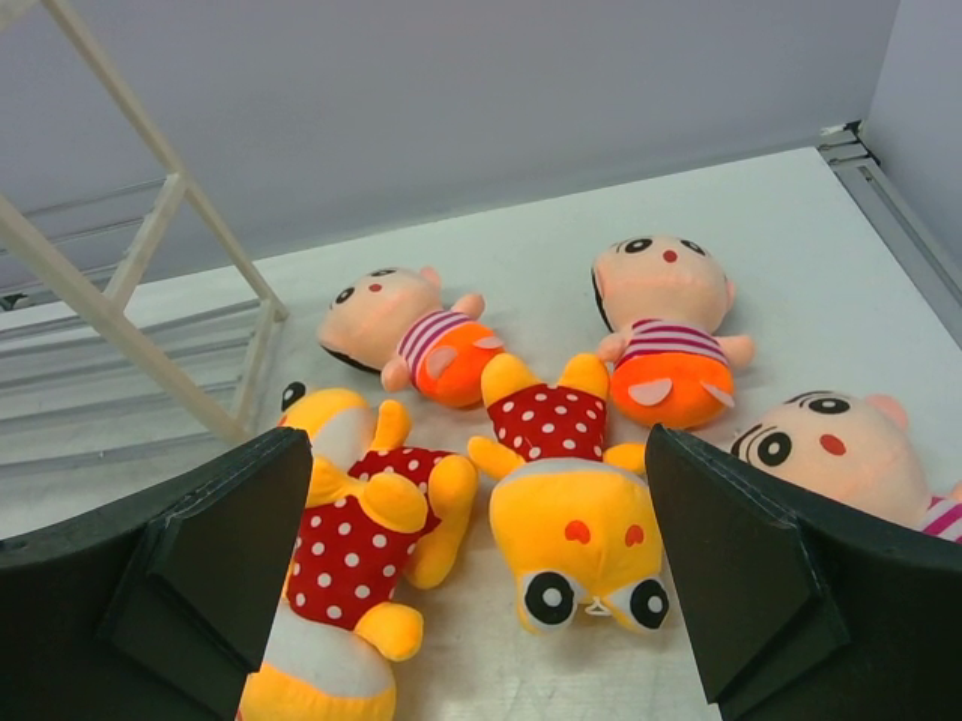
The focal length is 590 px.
**Shove the yellow toy at (388, 502) away from the pink stuffed toy at (839, 446): does it go right or left in this picture?**
Left

**If the robot exchanged the positions of the red dotted dress at (349, 559) and the pink stuffed toy at (839, 446), would the red dotted dress at (349, 559) appear on the left or right of the pink stuffed toy at (839, 446)?**
Right

**Measuring the yellow-orange stuffed toy at (573, 511)'s sideways offset from the gripper along the camera's left-to-right axis, is it positive or negative?**
Positive

**To line the yellow-orange stuffed toy at (573, 511) up vertically with the red dotted dress at (349, 559) in the picture, must the yellow-orange stuffed toy at (573, 511) slide to the left?**
Yes

